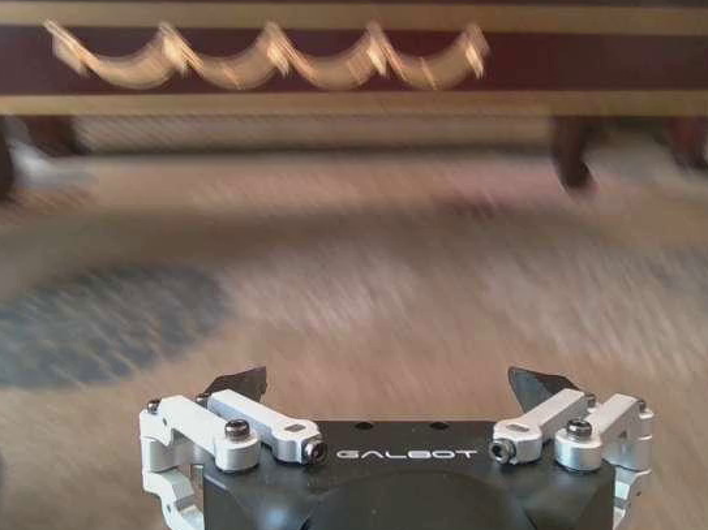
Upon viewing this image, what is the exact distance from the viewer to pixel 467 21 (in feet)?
1.857

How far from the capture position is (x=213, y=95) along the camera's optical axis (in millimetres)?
596

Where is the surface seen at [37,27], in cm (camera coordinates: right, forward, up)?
(-33.8, 54.3, 25.3)

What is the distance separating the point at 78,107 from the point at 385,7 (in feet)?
1.212

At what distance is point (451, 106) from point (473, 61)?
58mm

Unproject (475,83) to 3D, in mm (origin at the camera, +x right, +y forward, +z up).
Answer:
(146, 606, 218)

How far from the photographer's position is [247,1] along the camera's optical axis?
547 millimetres

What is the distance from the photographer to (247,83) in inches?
23.25

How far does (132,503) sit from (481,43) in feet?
1.974

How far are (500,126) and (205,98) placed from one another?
1509 millimetres

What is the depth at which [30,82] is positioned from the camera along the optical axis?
1.886 ft

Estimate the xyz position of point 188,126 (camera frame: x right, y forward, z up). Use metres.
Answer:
(-0.599, 1.852, 0.502)

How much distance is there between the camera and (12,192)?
1.384m

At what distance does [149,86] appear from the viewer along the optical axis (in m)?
0.586

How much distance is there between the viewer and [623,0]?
56.9cm

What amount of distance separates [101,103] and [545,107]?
531 mm

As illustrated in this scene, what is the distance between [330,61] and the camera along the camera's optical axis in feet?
1.905

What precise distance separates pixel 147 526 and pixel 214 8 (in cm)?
51.7
